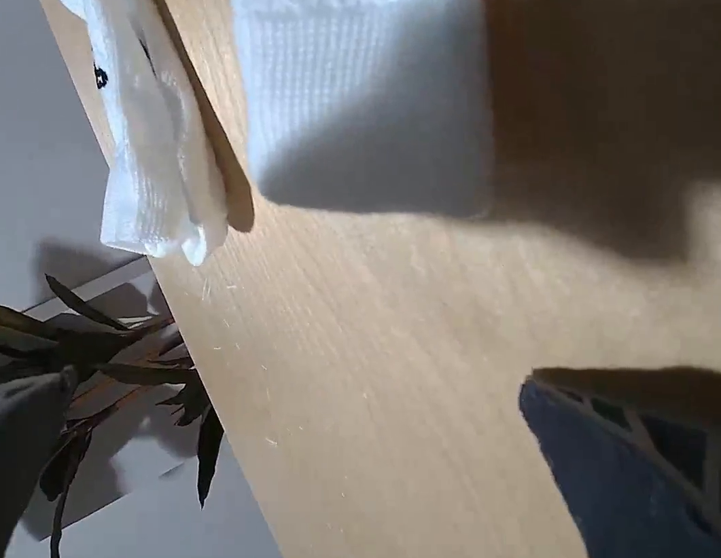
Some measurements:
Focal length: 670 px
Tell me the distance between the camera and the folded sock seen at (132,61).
Somewhere near 0.20 metres.
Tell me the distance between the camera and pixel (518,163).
Somewhere near 0.10 metres.
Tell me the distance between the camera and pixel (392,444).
Somewhere near 0.21 metres.
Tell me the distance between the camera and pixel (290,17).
Somewhere near 0.10 metres.
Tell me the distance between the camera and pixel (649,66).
Somewhere near 0.08 metres.
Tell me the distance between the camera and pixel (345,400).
Somewhere near 0.23 metres.
